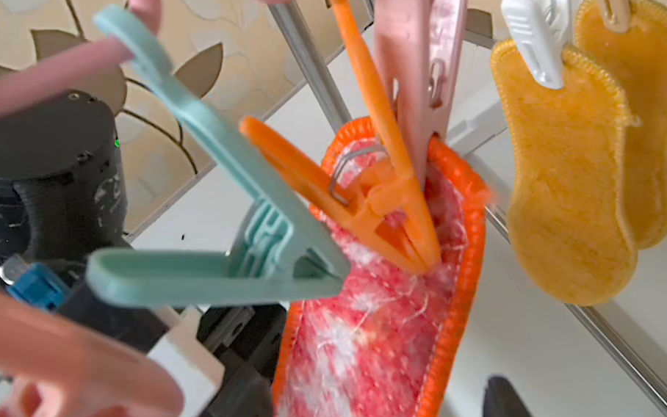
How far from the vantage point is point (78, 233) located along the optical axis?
9.16 inches

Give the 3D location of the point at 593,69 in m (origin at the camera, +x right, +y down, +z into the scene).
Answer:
(0.117, -0.058, 0.205)

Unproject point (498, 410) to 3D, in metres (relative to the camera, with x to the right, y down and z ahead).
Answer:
(0.029, 0.031, 0.087)

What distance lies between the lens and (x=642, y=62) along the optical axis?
229 mm

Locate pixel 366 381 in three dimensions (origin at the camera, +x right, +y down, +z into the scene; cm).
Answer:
(1.2, 5.2, 17.3)

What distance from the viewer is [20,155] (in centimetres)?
20.9

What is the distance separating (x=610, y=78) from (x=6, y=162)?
25.3cm

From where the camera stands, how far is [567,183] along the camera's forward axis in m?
0.250

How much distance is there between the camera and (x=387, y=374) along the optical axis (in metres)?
0.169

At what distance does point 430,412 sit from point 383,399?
16mm

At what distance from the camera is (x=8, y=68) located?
0.593m

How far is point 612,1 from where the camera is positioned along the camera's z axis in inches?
8.65

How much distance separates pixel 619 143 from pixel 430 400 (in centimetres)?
13.9

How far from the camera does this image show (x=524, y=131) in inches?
9.85

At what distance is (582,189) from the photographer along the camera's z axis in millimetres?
245

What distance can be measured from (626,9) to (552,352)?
288 millimetres
